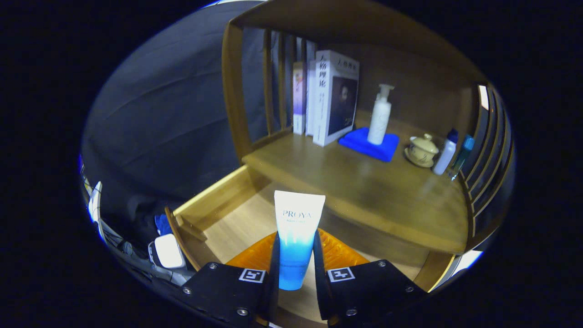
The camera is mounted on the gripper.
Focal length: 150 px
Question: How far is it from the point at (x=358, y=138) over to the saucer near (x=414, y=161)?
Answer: Roughly 16.4cm in a straight line.

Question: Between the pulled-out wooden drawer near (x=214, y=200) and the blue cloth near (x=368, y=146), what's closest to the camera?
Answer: The pulled-out wooden drawer is closer to the camera.

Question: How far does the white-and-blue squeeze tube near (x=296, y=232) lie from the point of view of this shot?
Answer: 11.4cm or so.

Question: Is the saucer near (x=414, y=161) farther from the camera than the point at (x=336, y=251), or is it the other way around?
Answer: The saucer near (x=414, y=161) is further away.

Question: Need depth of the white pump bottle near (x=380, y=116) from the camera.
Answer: 30.0cm from the camera.

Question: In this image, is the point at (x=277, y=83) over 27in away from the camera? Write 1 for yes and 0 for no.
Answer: 0

